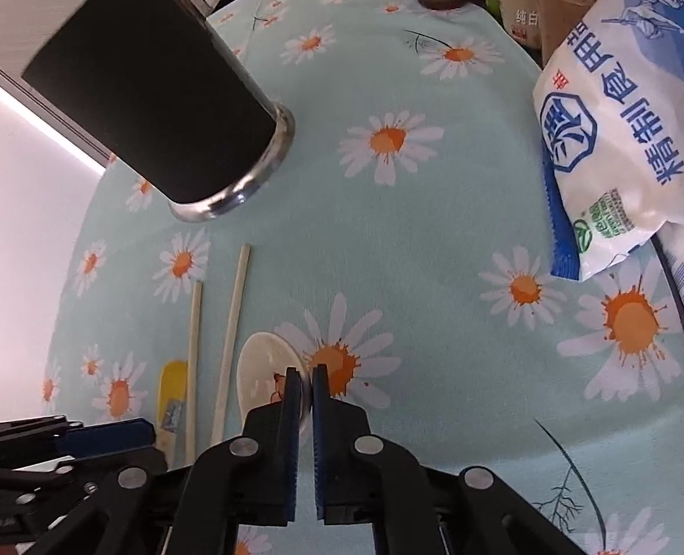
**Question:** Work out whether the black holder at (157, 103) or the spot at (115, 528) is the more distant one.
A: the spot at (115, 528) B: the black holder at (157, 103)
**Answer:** B: the black holder at (157, 103)

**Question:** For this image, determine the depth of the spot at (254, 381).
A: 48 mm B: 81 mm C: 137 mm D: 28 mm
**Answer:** C: 137 mm

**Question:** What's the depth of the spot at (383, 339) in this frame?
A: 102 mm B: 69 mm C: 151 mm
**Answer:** C: 151 mm

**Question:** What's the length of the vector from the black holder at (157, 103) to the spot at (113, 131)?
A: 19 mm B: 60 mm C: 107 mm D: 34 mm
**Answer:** D: 34 mm

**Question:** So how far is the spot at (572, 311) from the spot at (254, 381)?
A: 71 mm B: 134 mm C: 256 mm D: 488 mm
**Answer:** B: 134 mm

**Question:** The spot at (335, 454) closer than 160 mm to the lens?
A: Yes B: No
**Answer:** A: Yes

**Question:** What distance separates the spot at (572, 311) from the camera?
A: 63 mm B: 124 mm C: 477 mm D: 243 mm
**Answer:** B: 124 mm

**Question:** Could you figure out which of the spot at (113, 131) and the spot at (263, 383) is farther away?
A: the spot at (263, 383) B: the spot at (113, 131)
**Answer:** B: the spot at (113, 131)

